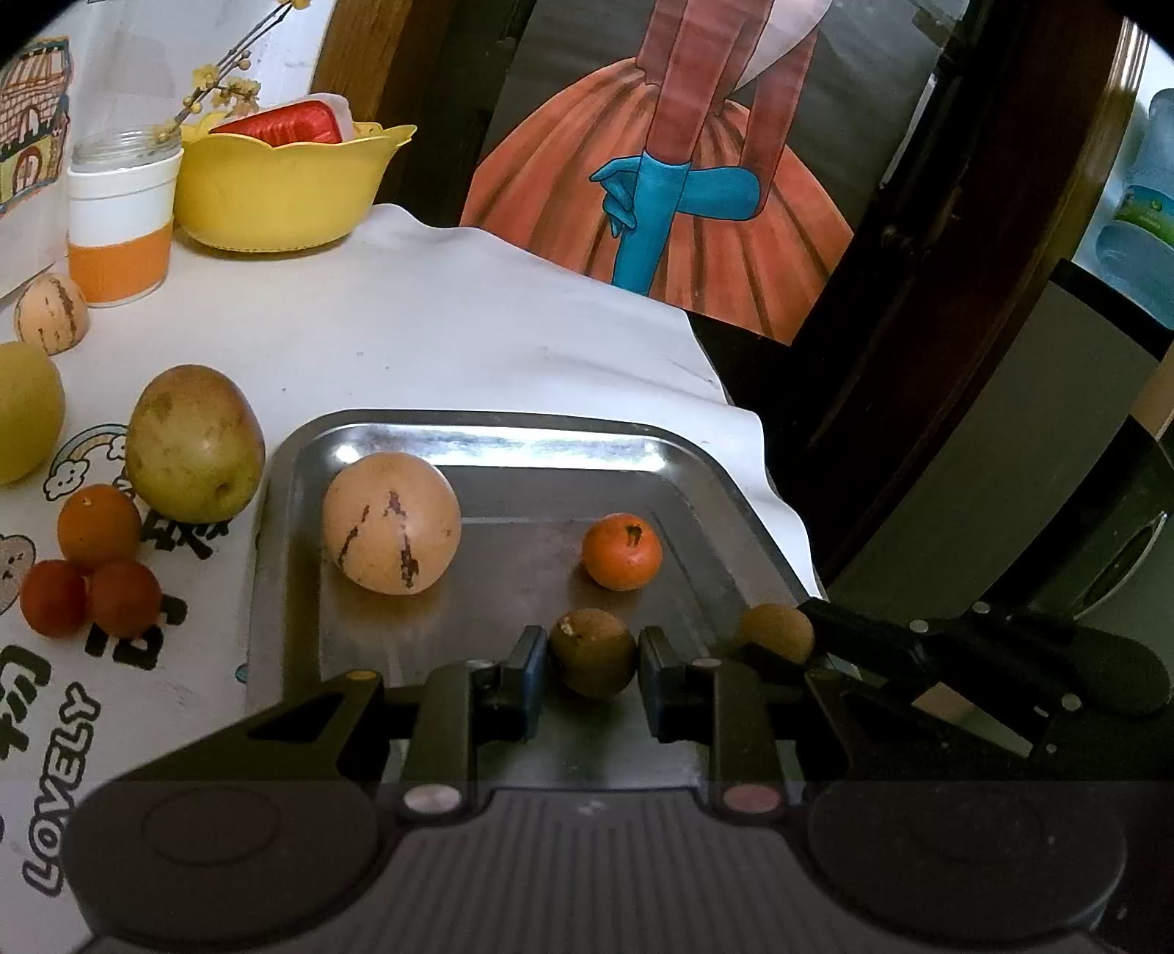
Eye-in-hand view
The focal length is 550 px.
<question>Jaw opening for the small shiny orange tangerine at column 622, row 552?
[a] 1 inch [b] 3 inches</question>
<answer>[a] 1 inch</answer>
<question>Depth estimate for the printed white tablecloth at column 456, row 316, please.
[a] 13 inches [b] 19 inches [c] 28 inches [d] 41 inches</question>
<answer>[a] 13 inches</answer>
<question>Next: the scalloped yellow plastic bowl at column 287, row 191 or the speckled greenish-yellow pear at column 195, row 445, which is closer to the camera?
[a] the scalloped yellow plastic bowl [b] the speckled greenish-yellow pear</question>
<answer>[b] the speckled greenish-yellow pear</answer>
